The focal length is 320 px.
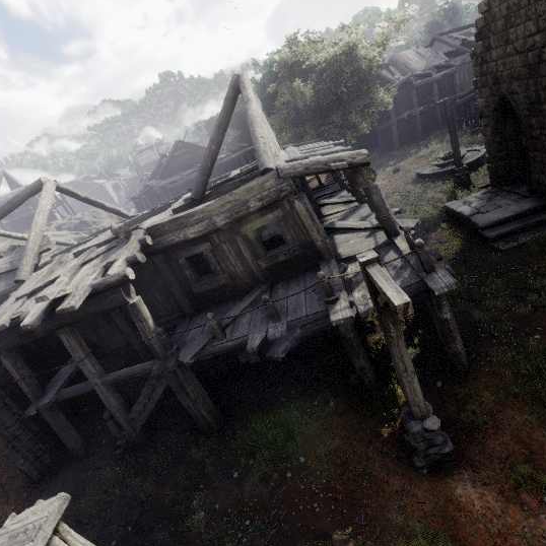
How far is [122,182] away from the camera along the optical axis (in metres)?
78.6

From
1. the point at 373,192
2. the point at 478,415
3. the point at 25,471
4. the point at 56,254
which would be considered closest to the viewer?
the point at 478,415

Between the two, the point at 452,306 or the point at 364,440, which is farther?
the point at 452,306

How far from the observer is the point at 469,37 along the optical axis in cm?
3452

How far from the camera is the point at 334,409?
347 inches

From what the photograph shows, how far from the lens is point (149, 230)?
9.85 metres

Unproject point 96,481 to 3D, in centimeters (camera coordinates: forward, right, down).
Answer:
(945, -517, 610)

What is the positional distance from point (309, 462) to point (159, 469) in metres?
4.23

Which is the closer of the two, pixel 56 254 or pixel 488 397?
pixel 488 397

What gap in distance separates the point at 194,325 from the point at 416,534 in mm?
7088

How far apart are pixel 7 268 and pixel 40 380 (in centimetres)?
426

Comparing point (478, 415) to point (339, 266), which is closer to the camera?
point (478, 415)

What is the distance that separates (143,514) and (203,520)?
5.93 ft

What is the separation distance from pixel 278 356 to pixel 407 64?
3754 centimetres

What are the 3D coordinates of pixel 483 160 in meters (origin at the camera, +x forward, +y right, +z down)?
(20.26, 12.97, -6.94)

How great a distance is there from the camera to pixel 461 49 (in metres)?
33.8

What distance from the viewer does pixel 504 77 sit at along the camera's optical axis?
1217 cm

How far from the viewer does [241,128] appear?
4748 cm

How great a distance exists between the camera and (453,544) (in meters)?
5.45

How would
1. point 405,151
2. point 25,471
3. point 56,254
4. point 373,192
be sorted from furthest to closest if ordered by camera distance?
point 405,151 → point 56,254 → point 25,471 → point 373,192

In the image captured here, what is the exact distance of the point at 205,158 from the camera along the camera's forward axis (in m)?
11.6

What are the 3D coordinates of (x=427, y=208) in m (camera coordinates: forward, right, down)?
(16.30, 7.68, -3.23)

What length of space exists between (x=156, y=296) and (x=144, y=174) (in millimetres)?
52039
